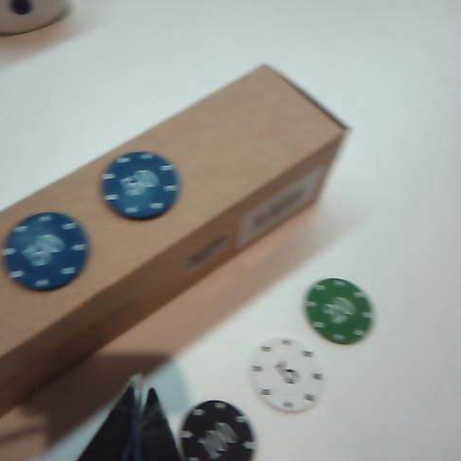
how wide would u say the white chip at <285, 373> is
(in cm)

The white chip at <285, 373>: about 3.9 centimetres.

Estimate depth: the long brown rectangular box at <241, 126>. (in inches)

9.2 inches from the camera.

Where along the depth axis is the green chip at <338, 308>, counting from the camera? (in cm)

Roughly 25.5 centimetres from the viewpoint.

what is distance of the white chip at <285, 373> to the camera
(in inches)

About 9.4 inches.

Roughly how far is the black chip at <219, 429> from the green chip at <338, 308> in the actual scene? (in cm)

Looks like 9.6 centimetres.

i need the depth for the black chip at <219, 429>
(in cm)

The camera is 22.7 centimetres from the black chip at <219, 429>.

